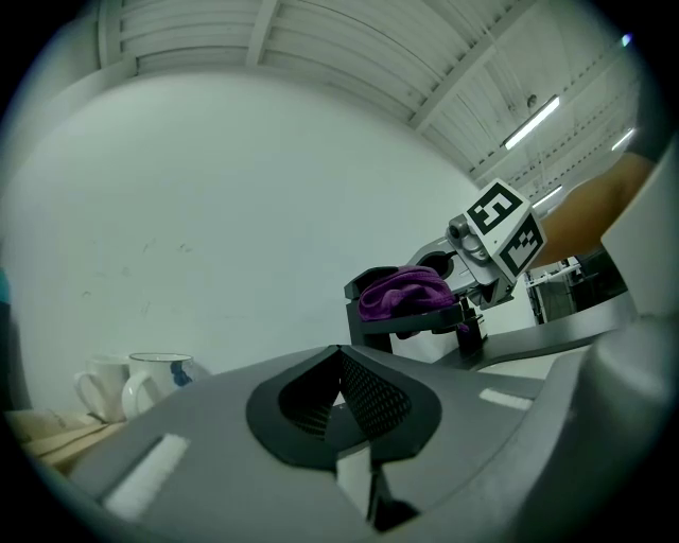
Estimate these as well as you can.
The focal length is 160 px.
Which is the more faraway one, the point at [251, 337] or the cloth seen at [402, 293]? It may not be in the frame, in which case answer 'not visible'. The point at [251, 337].
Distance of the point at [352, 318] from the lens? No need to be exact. 215 mm.
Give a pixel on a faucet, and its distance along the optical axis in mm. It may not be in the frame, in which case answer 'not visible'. not visible
